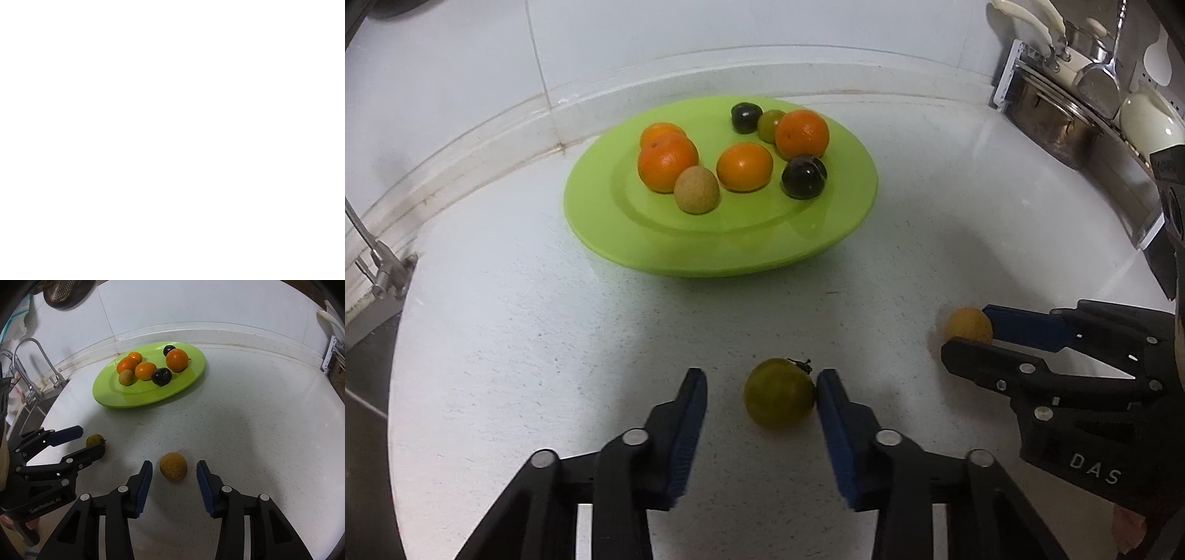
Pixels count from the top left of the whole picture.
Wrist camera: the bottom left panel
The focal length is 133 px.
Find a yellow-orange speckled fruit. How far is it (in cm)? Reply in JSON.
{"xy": [173, 466], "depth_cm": 11.3}
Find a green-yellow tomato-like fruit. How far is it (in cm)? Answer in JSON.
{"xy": [94, 440], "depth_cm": 14.0}
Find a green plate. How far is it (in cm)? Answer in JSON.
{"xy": [103, 396], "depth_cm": 19.5}
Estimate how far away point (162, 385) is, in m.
0.191
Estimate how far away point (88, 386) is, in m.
0.262
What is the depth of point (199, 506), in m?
0.109
